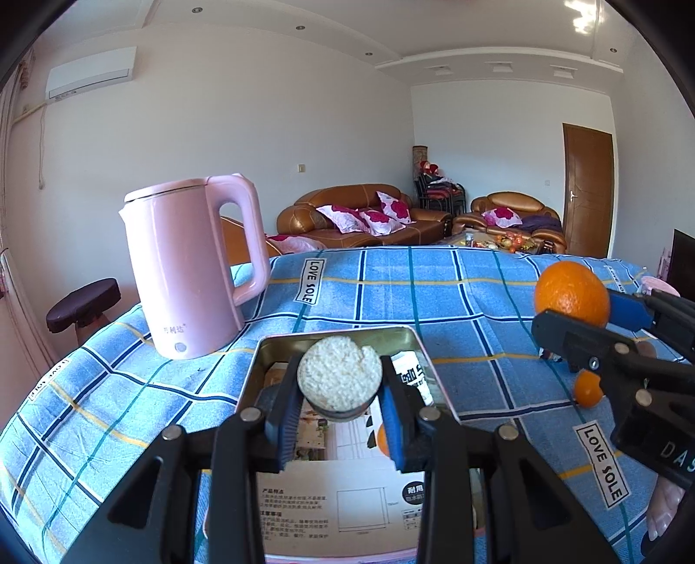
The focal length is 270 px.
**Suppose the tall pink kettle and the round rice cake were aligned directly in front of the lens, one behind the other. Which would hide the other, the round rice cake or the tall pink kettle?**
The round rice cake

**Assuming the lens faces north, is the round rice cake west or east of the tall pink kettle?**
East

**If a second camera were placed far out along the first camera's view direction, facing back at it, which object would it see as closer, the round rice cake or the tall pink kettle?**
The tall pink kettle

**Which would leave less of the scene visible when the robot holds it up to its camera, the tall pink kettle or the round rice cake?**
The tall pink kettle

**If this image were rotated 180 degrees, on which side of the tall pink kettle would the round rice cake be, right or left?**
Left

